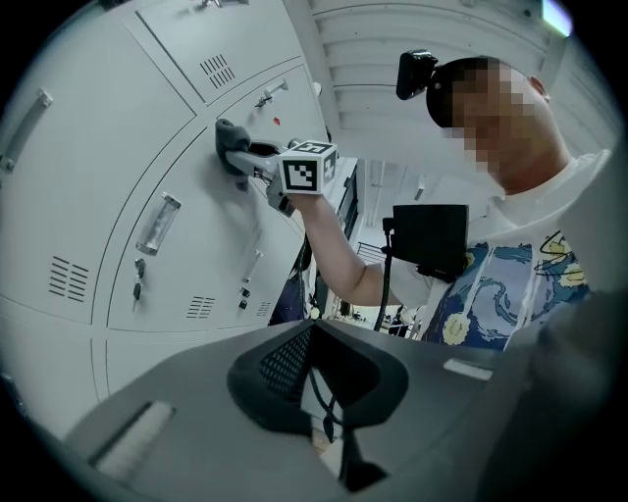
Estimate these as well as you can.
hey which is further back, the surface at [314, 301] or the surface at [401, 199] surface at [401, 199]
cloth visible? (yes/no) yes
